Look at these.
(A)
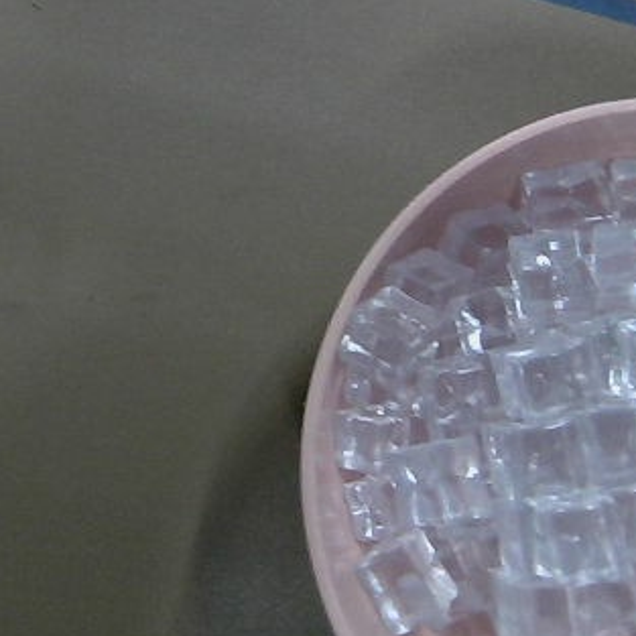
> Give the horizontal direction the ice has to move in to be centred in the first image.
left
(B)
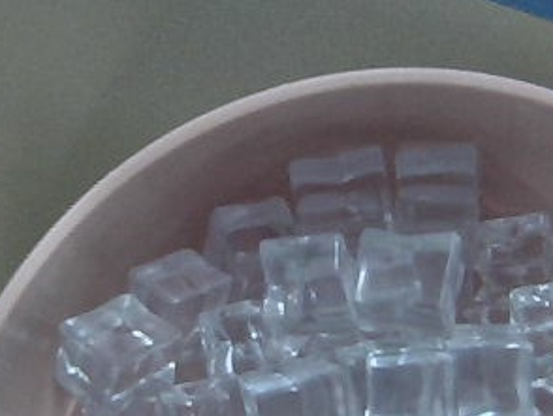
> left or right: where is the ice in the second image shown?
right
